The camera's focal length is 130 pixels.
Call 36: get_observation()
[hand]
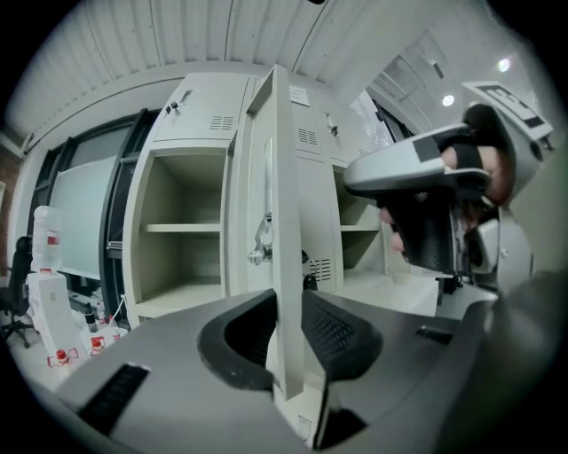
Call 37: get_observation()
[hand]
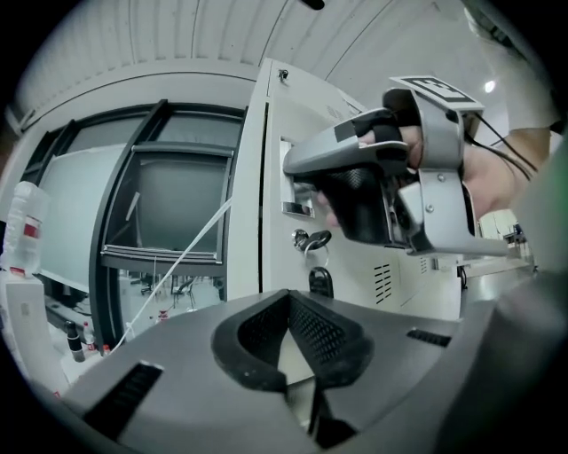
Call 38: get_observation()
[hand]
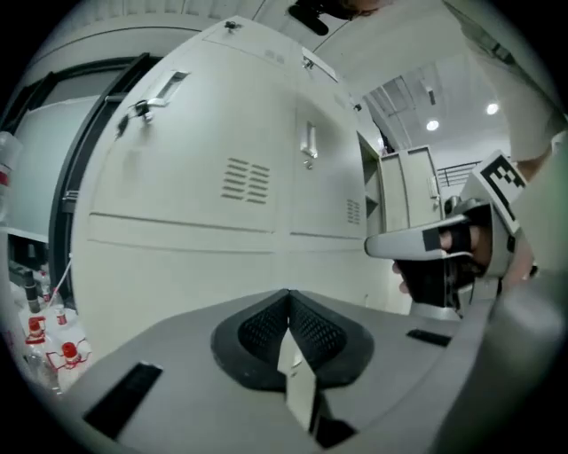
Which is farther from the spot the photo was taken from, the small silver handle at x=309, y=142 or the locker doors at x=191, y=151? the small silver handle
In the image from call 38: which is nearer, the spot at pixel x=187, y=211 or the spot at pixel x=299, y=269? the spot at pixel x=187, y=211
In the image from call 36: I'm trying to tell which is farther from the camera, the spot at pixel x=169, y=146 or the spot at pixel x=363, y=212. the spot at pixel x=363, y=212
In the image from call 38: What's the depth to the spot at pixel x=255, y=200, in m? roughly 0.198 meters
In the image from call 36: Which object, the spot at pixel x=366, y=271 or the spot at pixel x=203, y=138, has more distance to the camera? the spot at pixel x=366, y=271
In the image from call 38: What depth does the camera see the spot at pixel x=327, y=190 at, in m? roughly 0.295 meters
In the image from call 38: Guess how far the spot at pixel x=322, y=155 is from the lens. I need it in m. roughly 0.294 meters
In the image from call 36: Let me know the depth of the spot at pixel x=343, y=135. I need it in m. roughly 0.488 meters
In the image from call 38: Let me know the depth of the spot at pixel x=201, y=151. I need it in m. roughly 0.155 meters
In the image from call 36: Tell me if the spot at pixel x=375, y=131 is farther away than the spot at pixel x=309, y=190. yes
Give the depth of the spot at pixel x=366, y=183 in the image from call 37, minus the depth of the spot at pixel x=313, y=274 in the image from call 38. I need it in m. -0.168 meters
